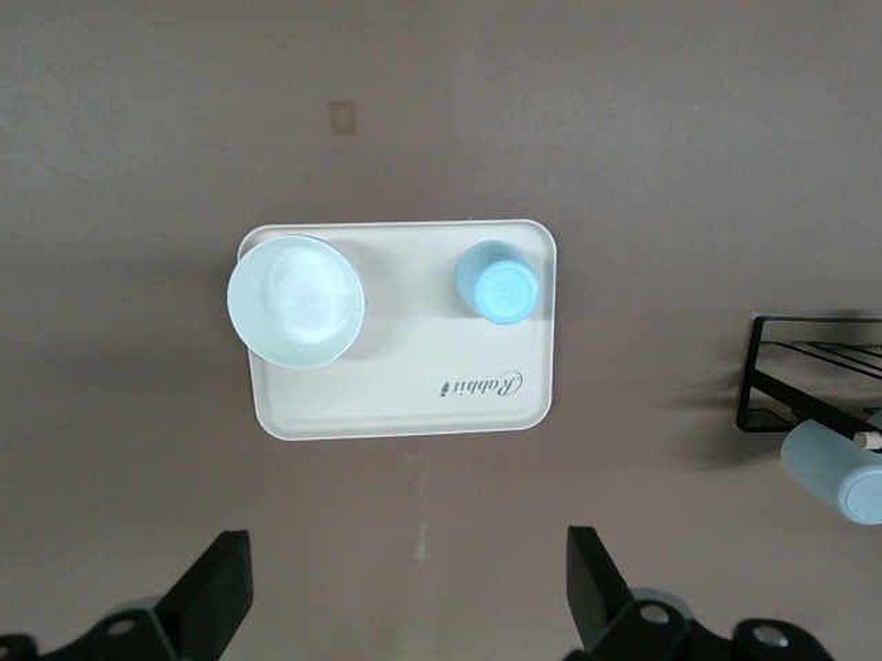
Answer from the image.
the light blue cup near 498,285 range from camera - 43.0 cm.
end effector aim correction toward the light blue cup near 498,285 - Right by 5.2 cm / up by 7.9 cm.
